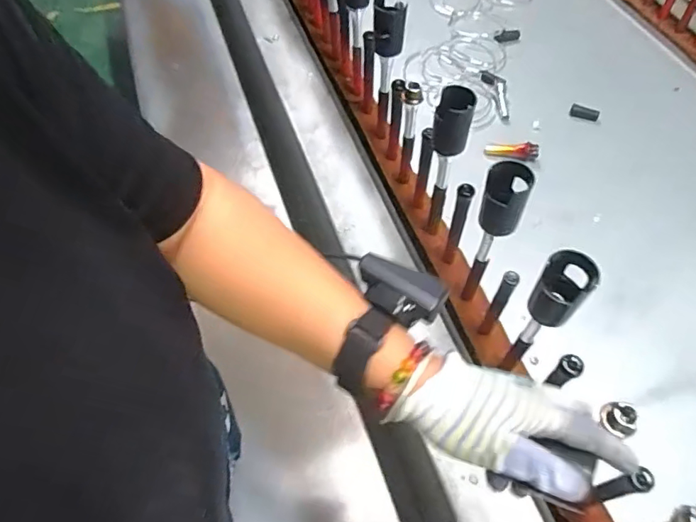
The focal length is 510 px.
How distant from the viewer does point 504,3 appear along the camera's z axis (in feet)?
3.712

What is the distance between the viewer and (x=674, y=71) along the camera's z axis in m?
0.962

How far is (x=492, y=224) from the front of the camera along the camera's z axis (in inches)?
20.22

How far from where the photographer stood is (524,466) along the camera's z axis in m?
0.327

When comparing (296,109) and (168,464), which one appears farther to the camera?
(296,109)

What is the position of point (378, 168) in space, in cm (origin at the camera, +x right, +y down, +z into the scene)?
(4.8, -14.6, 81.1)

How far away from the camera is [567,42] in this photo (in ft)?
3.403

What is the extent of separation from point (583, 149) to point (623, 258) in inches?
8.86

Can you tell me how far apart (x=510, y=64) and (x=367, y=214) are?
0.485m

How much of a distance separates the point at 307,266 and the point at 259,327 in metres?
0.062

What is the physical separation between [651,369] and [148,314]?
62.7 cm

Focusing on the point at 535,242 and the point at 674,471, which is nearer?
the point at 674,471

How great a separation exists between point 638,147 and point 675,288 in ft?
0.890

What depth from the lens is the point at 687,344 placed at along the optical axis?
0.658 meters

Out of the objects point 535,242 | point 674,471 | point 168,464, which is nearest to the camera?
point 168,464

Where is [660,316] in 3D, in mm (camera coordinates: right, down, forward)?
(418, 75, 682)

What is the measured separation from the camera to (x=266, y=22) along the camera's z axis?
3.610 feet

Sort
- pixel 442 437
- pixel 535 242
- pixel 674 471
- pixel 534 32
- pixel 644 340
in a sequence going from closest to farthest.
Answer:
1. pixel 442 437
2. pixel 674 471
3. pixel 644 340
4. pixel 535 242
5. pixel 534 32

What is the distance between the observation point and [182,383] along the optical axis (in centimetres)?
28.0

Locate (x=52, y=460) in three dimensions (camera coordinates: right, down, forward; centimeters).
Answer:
(-13.0, 8.8, 22.8)

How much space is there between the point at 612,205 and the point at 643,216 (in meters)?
0.046

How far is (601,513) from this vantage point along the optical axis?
52.8 centimetres

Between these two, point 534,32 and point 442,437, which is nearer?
point 442,437
